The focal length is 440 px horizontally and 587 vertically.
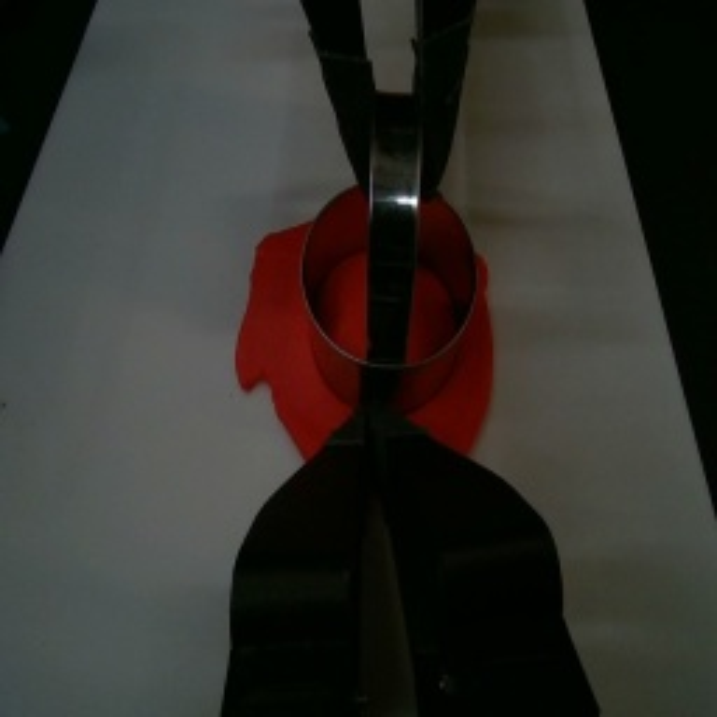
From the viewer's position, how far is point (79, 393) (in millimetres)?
164

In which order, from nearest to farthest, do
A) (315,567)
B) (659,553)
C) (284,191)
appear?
(315,567), (659,553), (284,191)

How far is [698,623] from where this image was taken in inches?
5.39

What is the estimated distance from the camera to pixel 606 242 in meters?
0.186

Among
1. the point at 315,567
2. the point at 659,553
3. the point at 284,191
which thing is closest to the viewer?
the point at 315,567

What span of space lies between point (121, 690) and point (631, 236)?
0.229m

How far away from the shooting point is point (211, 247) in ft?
0.611

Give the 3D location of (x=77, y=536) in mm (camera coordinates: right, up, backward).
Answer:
(-96, -44, -147)

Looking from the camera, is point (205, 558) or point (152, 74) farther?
point (152, 74)

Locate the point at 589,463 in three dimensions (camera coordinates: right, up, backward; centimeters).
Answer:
(8.1, -2.6, -15.3)

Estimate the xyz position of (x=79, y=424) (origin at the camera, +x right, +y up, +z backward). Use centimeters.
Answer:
(-10.4, -1.7, -16.0)

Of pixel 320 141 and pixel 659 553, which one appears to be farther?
pixel 320 141

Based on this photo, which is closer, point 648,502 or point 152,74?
point 648,502

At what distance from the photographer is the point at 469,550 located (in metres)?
0.072

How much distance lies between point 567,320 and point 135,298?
0.571 feet

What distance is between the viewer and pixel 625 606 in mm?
138

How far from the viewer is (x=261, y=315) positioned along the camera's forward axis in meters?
0.174

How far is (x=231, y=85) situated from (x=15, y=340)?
0.132m

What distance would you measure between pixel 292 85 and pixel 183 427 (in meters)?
0.140

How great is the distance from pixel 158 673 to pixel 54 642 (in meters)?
0.035

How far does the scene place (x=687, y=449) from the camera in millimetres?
156

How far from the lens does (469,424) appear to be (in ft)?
0.514

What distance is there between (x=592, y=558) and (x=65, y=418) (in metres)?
0.190
